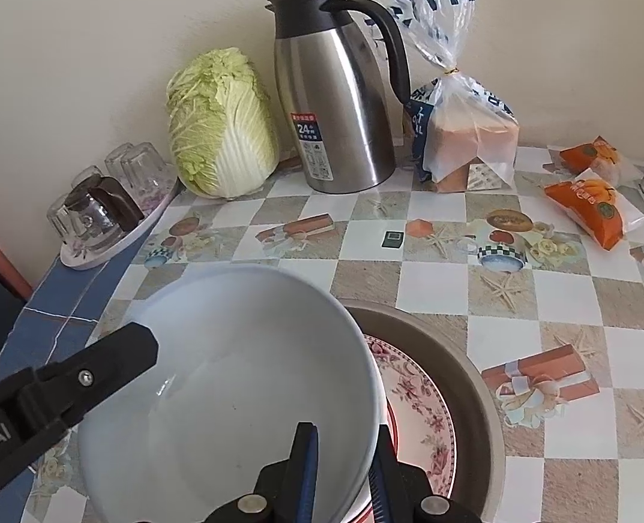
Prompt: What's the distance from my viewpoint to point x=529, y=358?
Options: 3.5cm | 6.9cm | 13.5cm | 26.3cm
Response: 26.3cm

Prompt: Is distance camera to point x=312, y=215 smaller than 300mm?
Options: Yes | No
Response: No

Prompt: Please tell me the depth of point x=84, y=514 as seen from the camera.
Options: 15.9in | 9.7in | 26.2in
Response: 9.7in

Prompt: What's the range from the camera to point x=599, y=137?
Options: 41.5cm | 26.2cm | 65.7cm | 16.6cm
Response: 41.5cm

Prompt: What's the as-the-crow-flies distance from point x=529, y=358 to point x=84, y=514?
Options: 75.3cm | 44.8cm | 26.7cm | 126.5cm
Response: 44.8cm

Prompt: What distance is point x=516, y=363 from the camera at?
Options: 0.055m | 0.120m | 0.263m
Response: 0.263m

